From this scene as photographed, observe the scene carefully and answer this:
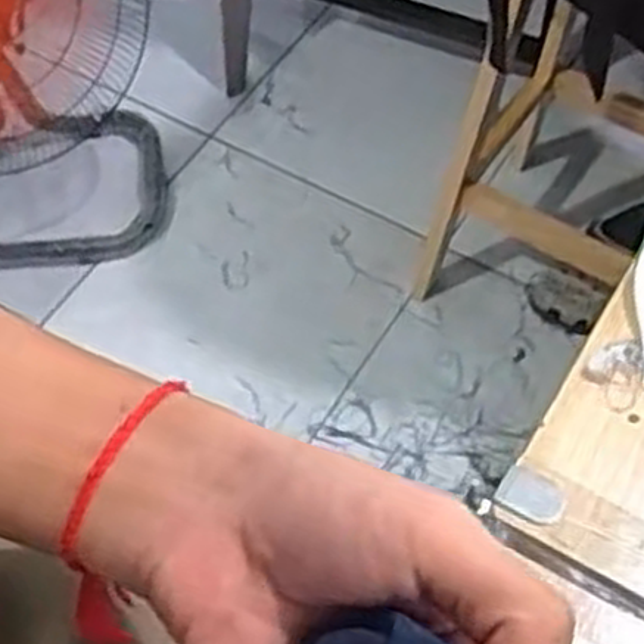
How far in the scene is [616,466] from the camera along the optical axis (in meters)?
0.50

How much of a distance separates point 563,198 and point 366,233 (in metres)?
0.30

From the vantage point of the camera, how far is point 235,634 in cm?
31.1

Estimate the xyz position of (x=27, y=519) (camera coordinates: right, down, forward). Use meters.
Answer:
(-0.089, 0.060, 0.336)

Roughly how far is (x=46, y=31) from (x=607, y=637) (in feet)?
5.08

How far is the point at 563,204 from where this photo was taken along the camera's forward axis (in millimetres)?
1639

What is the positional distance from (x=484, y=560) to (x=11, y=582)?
0.22m

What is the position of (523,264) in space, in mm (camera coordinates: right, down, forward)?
(282, -80, 1540)

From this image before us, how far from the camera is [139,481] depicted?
33.2 cm

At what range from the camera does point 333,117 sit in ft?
5.80

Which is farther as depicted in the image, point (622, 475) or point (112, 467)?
point (622, 475)

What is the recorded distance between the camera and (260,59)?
1959 mm

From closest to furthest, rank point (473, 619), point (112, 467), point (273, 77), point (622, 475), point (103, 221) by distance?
point (473, 619) → point (112, 467) → point (622, 475) → point (103, 221) → point (273, 77)

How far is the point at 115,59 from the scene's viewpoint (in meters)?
1.81

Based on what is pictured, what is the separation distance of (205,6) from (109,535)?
167.5cm

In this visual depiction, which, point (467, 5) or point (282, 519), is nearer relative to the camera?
point (282, 519)

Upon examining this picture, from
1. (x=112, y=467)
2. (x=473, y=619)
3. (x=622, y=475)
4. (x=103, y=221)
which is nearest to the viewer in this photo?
(x=473, y=619)

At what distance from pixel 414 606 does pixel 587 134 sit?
1.48 m

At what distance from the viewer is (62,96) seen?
6.019 feet

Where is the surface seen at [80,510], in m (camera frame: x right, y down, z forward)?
(-0.072, 0.056, 0.331)

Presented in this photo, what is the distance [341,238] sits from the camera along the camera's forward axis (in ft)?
5.32

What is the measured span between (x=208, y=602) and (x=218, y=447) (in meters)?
0.05

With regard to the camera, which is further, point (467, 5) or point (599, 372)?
point (467, 5)
